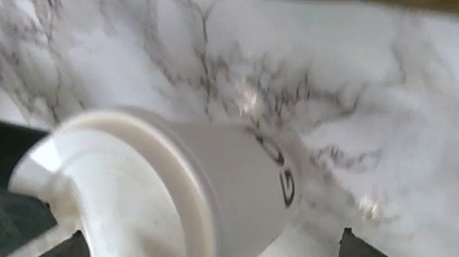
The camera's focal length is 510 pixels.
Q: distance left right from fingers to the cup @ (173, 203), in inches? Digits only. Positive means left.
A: +0.4
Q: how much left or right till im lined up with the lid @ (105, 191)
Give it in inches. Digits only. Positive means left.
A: +1.4
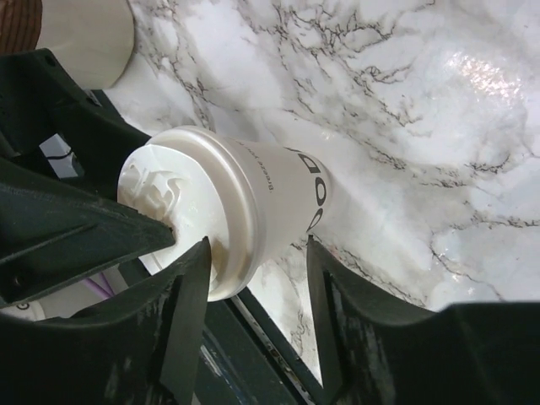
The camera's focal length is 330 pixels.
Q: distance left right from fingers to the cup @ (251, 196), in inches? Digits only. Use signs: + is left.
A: +0.1
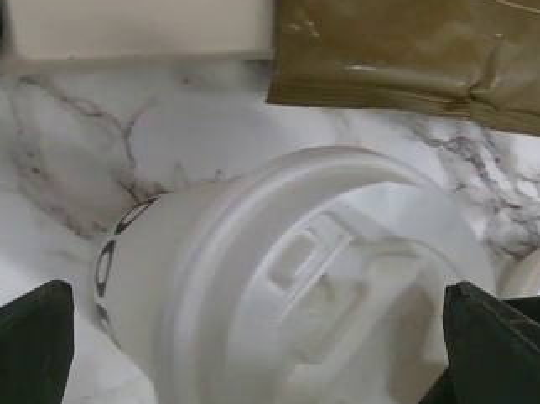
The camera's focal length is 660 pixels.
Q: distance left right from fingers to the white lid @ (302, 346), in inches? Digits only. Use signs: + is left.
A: -0.4
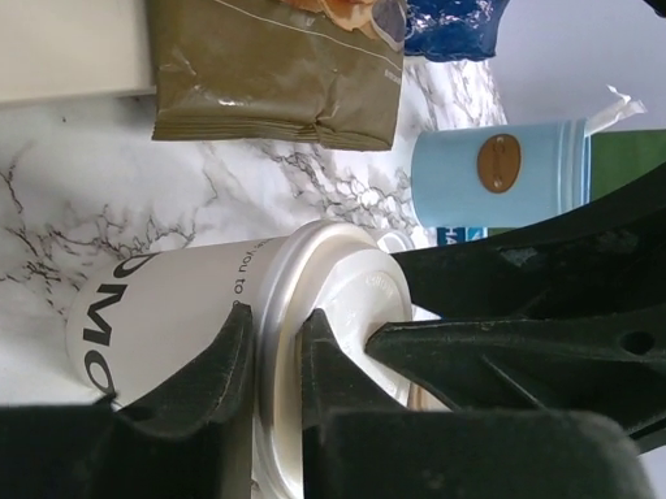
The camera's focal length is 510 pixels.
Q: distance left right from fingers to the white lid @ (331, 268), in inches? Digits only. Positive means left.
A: -0.6
